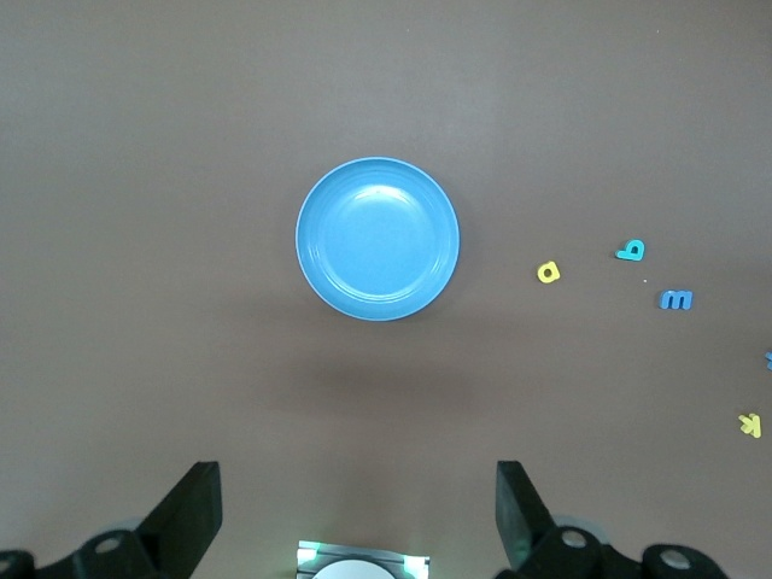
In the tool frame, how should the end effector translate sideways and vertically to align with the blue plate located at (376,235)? left 0.6 cm, up 9.8 cm
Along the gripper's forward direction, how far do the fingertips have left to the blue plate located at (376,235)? 42.9 cm
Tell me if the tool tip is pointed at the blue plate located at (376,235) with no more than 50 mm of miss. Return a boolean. false
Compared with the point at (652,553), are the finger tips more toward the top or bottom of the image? top
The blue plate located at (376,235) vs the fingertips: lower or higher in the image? higher
